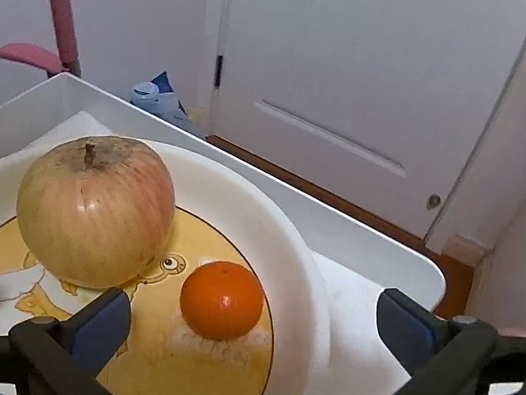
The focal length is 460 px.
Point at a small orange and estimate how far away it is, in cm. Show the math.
Pixel: (221, 299)
Edge pixels: (179, 301), (265, 301)
Span in pixels = 265 - 179 = 86 px
Actual span ≈ 3.7 cm
Depth = focal length * actual span / span in pixels = 460 * 3.7 / 86 = 19.8 cm
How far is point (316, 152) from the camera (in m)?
1.322
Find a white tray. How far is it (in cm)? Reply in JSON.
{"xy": [390, 249], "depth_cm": 21.8}
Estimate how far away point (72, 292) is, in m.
0.205
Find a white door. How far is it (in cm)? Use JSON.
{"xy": [378, 13], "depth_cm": 98.0}
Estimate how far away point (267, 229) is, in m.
0.222
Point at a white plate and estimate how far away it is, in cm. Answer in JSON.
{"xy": [293, 239], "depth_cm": 21.2}
